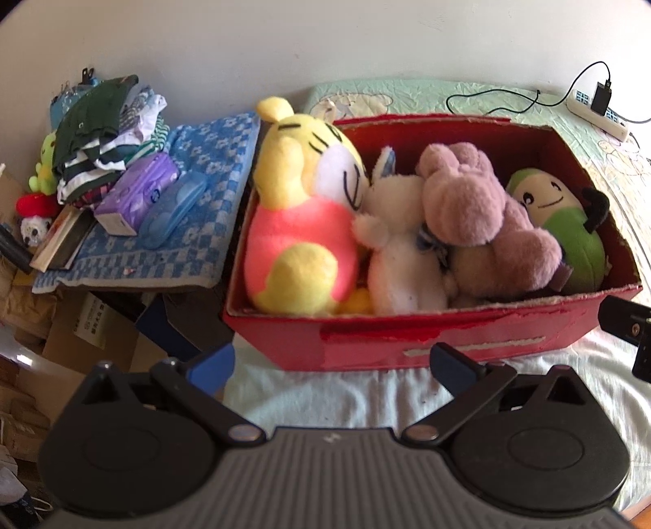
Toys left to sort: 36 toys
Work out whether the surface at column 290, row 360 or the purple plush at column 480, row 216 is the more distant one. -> The surface at column 290, row 360.
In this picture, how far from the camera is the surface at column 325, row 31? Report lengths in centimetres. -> 47.0 cm.
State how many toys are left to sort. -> 36 toys
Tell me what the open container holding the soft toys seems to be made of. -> Cardboard, by the look of it
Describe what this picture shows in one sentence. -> A red box full of plush toys sits on a light-coloured sheet, with a pile of folded clothes on a blue checked surface to the left and a black gripper in the foreground.
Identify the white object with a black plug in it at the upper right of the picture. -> It is a power strip.
